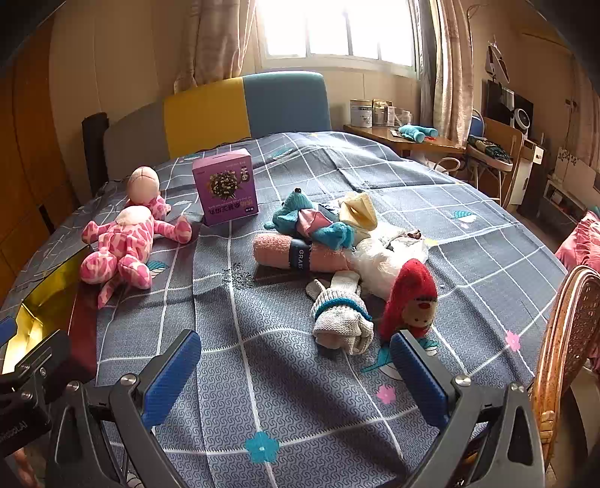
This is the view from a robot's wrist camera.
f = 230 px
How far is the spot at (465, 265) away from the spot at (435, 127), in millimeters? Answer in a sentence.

The vector from the spot at (465, 265) to the spot at (435, 127) has a length of 1474 millimeters.

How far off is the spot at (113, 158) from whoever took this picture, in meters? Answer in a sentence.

The range from the camera to the spot at (113, 158) is 0.772 meters.

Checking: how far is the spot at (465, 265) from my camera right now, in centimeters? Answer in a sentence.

Along the camera's viewing axis, the spot at (465, 265) is 27.9 centimeters out.

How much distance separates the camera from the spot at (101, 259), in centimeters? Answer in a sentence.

Along the camera's viewing axis, the spot at (101, 259) is 23.8 centimeters out.

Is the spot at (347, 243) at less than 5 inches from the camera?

no

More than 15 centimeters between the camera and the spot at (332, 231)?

yes

